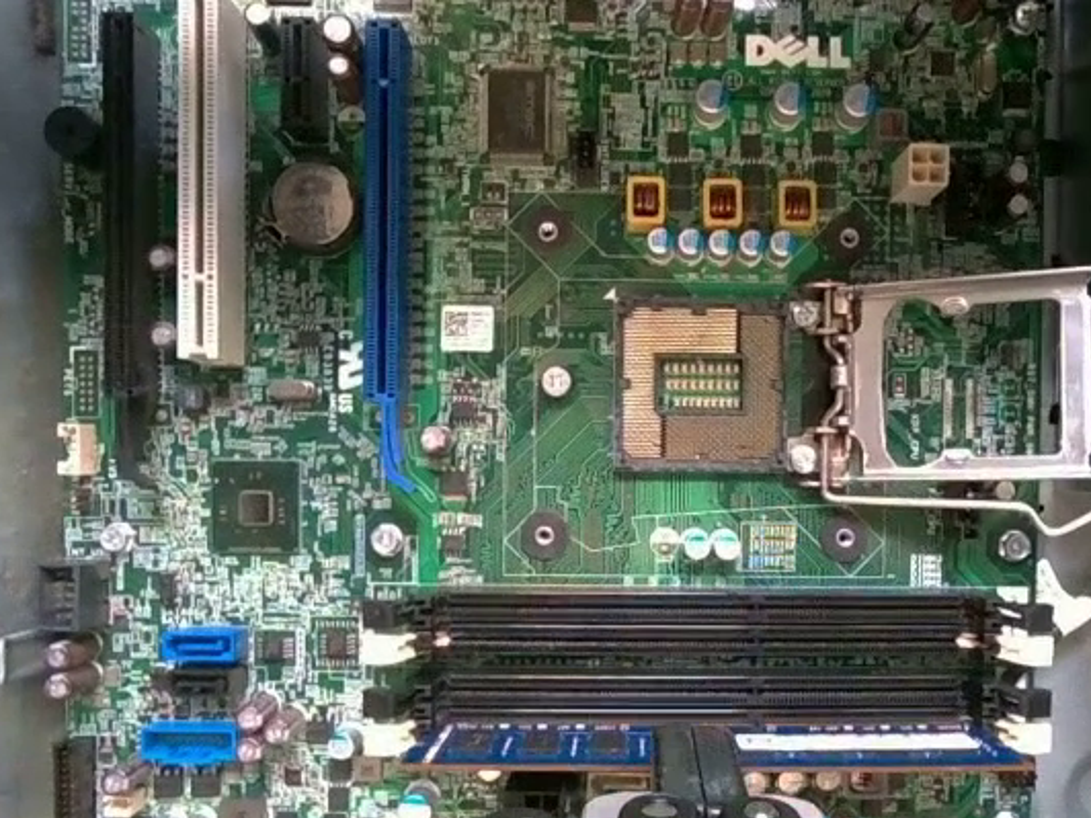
The estimated depth of the processor socket from the camera is 20.2 cm.
The estimated depth of the green motherboard from the camera is 20.3 cm.
The estimated depth of the ram from the camera is 18.8 cm.
Width-wise, the processor socket comes in at 3.9 cm.
